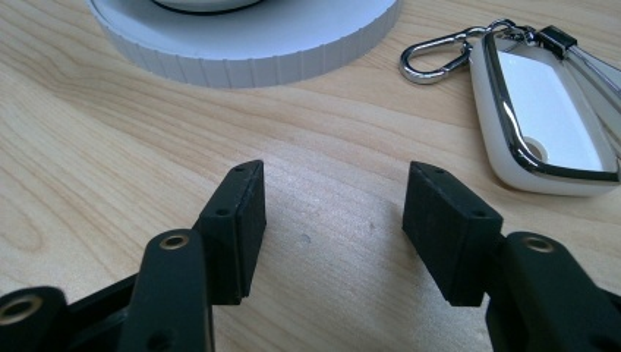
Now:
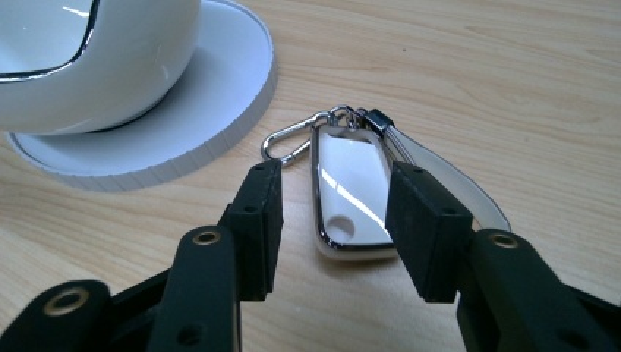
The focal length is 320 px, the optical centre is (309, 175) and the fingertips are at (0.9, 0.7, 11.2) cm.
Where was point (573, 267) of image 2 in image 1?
out of view
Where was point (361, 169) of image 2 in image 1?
[541, 91]
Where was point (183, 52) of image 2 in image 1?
out of view
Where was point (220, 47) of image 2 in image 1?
out of view
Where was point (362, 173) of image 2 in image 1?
[544, 96]
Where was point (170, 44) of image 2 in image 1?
out of view
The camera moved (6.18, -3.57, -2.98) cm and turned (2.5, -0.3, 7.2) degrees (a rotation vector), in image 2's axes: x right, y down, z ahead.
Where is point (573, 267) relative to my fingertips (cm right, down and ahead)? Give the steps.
In image 1: out of view, so can't triangulate
Depth by eye ≈ 13.5 cm
Right of the camera ≈ 11.3 cm
Down from the camera ≈ 3.9 cm
From the fingertips = (right, down, depth) − fingertips = (11.3, 3.9, 13.5) − (0.9, 0.7, 11.2) = (10.4, 3.2, 2.3) cm
Would closing now pinch that exact spot? no
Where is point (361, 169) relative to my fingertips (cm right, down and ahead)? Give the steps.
In image 1: (541, 91)
Lens distortion: small
Corrected for the turn = (541, 91) rotated by (-2.5, 0.3, -7.2) degrees = (529, 77)
Parallax in x = 529 − 361 = 168 px
Pixels from centre = 529 − 309 = 220 px
Depth = (focal length × move right − pixels from centre × move ahead) / parallax = (320 × 6.18 − 220 × (-2.98)) / 168 = (1977.6 − (-655.6)) / 168 = 2633.2 / 168 = 15.7 cm
Right of the camera = (x − centre x) × depth / focal length = (361 − 309) × 15.7 / 320 = 2.6 cm
Down from the camera = (y − centre y) × depth / focal length = (169 − 175) × 15.7 / 320 = -0.3 cm
From the fingertips = (right, down, depth) − fingertips = (2.6, -0.3, 15.7) − (0.9, 0.7, 11.2) = (1.7, -1.0, 4.5) cm
Would closing now pinch that exact spot? no
